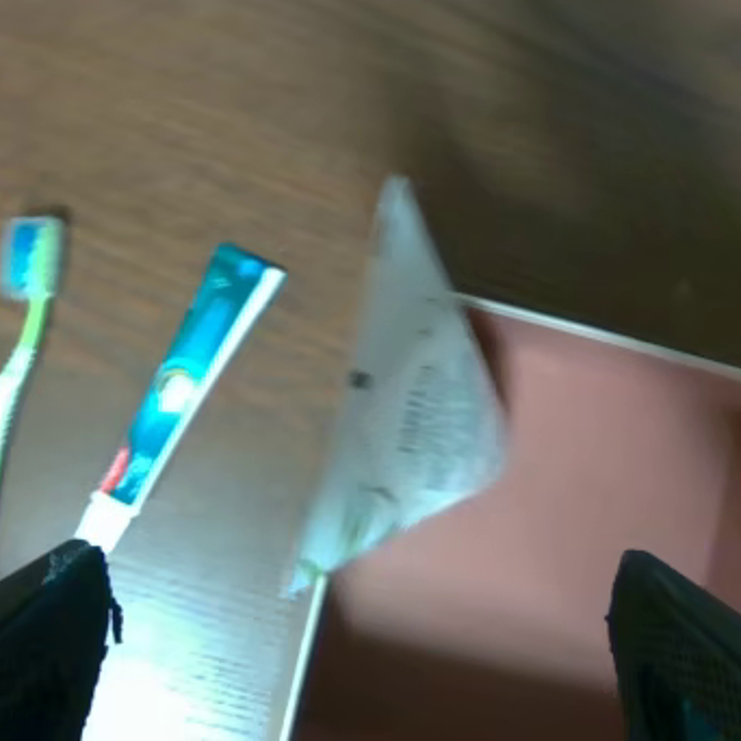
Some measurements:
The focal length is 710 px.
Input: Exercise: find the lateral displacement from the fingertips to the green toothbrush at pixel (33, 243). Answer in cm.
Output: left: 14.3
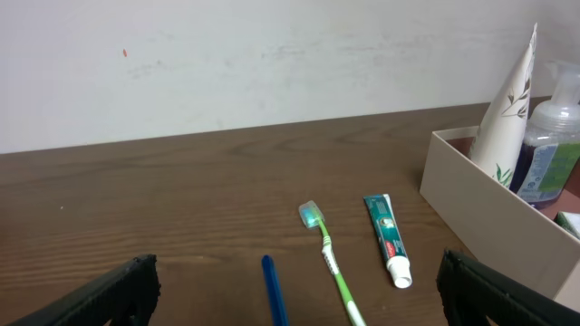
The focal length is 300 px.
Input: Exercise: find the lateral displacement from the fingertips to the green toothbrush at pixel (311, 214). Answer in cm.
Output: right: 2.3
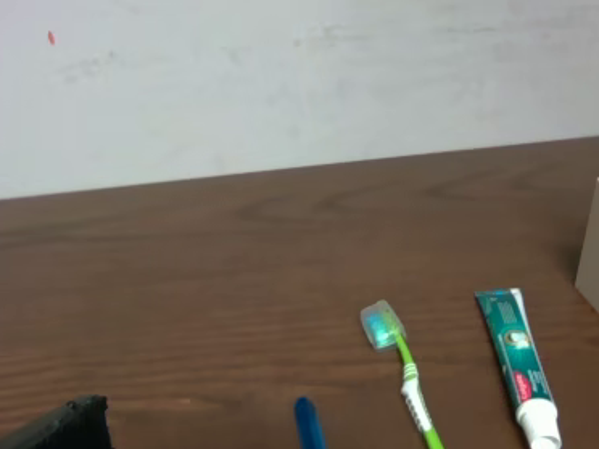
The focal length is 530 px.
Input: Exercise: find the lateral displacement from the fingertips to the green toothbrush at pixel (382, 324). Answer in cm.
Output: right: 2.3
